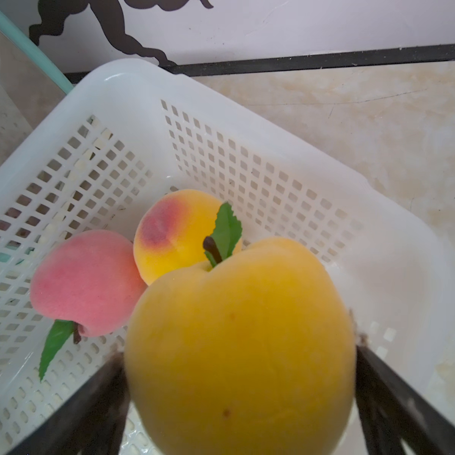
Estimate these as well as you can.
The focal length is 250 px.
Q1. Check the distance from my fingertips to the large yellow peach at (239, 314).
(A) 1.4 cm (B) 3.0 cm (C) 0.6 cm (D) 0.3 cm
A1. B

